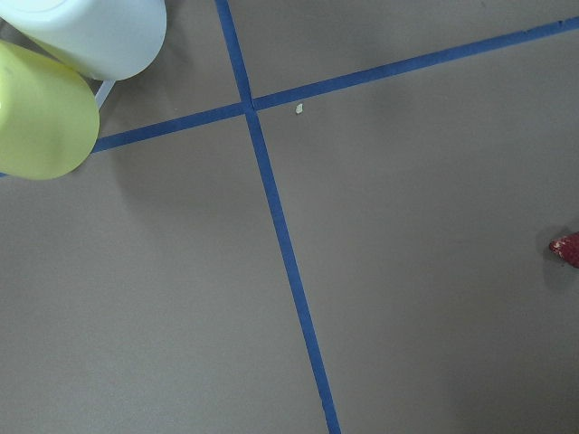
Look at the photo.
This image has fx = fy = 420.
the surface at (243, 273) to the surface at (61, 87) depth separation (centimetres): 12
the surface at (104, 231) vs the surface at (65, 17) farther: surface at (104, 231)
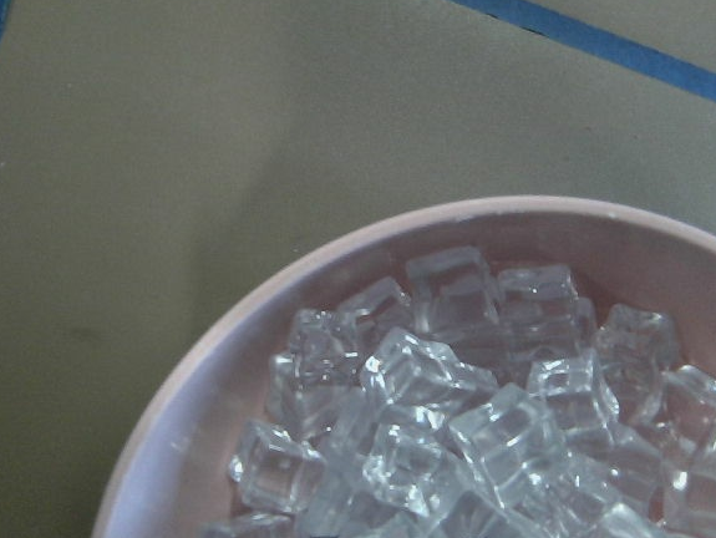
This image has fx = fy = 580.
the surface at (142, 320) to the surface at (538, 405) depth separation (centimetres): 5
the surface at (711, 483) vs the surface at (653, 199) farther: surface at (653, 199)
